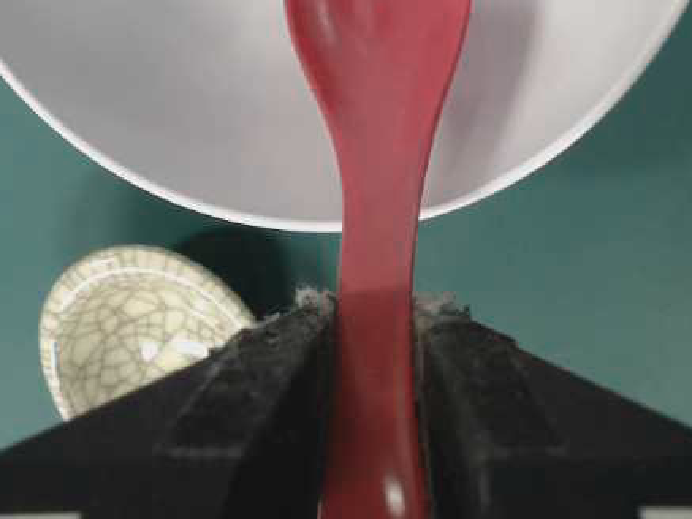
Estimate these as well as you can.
<question>Find a spoon. Give the pixel, then the depth in m. If it isn't there, say "absent".</question>
<answer>(379, 124), 0.161 m</answer>
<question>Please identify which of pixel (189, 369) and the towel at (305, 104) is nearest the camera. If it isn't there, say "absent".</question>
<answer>absent</answer>
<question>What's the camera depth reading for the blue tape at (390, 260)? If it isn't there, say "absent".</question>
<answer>absent</answer>
